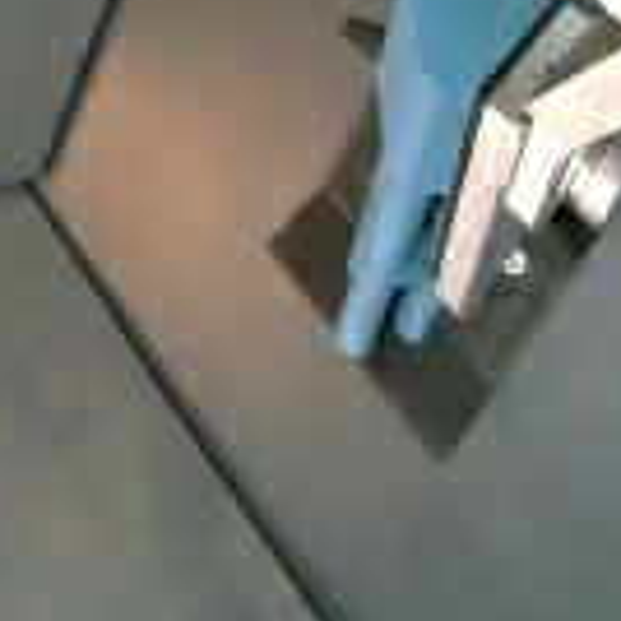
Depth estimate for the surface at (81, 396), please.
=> 0.459 m.
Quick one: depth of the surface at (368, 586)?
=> 0.424 m.
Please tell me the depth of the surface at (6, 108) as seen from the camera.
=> 0.465 m.
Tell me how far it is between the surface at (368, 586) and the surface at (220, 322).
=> 0.143 m.
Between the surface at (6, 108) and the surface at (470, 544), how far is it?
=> 0.352 m.
